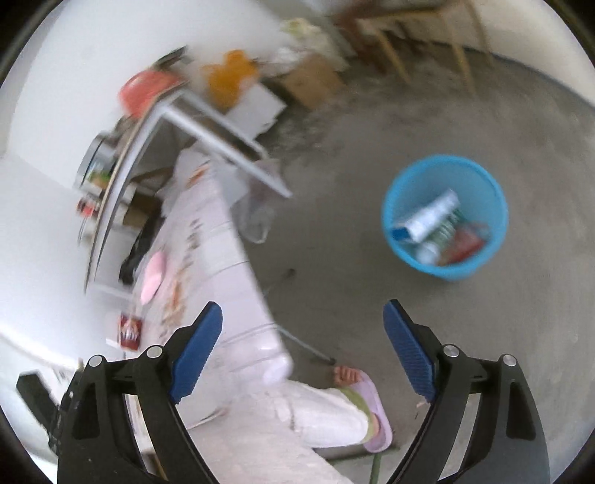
Depth estimate for the blue bin located at <400, 194>, please. Report lengths in inches. Round it. Format: JSON
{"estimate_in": 18}

Give me the direct distance from the table located at <238, 298> to the red packet located at <130, 331>. Report lengths in inches. Round it. Format: JSON
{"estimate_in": 16}

So how far away from us is the red packet located at <130, 331> in this picture? Report lengths in inches. Round it. Format: JSON
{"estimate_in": 16}

What's the distance from my viewpoint to the spot at <260, 48>? Report lengths in inches. Round it. Format: JSON
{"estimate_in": 54}

what depth is the spot at <177, 170> at
Report lengths in inches. Round it. Format: JSON
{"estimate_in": 48}

